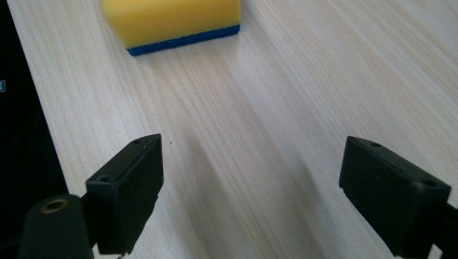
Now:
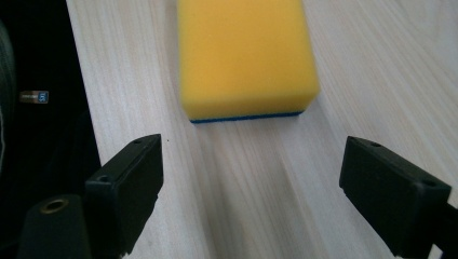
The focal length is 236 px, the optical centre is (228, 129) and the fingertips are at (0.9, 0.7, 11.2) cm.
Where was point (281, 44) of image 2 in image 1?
out of view
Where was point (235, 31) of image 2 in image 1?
out of view
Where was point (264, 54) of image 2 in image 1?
out of view
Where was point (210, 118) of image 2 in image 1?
[145, 43]
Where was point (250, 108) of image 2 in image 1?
[180, 21]
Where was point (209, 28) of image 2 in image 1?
out of view
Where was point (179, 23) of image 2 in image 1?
out of view
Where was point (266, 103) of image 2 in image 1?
[193, 10]
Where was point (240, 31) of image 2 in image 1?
out of view
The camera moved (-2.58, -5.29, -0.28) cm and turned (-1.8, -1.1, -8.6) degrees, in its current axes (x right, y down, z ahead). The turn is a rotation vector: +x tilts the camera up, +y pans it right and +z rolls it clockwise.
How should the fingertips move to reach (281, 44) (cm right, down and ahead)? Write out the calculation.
Match in image 1: out of view, so can't triangulate
Estimated depth ~ 12.1 cm
Right of the camera = (x - centre x) * depth / focal length = (281 - 228) * 12.1 / 236 = 2.7 cm
Down from the camera = (y - centre y) * depth / focal length = (44 - 129) * 12.1 / 236 = -4.4 cm
From the fingertips = (right, down, depth) - fingertips = (2.7, -4.4, 12.1) - (0.9, 0.7, 11.2) = (1.8, -5.1, 0.9) cm
Would closing now pinch that exact spot? no
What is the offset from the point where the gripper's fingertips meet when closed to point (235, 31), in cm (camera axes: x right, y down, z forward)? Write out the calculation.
Match in image 1: out of view, so can't triangulate
Estimated depth ~ 12.2 cm
Right of the camera = (x - centre x) * depth / focal length = (235 - 228) * 12.2 / 236 = 0.4 cm
Down from the camera = (y - centre y) * depth / focal length = (31 - 129) * 12.2 / 236 = -5.1 cm
From the fingertips = (right, down, depth) - fingertips = (0.4, -5.1, 12.2) - (0.9, 0.7, 11.2) = (-0.5, -5.8, 1.0) cm
Would closing now pinch that exact spot? no
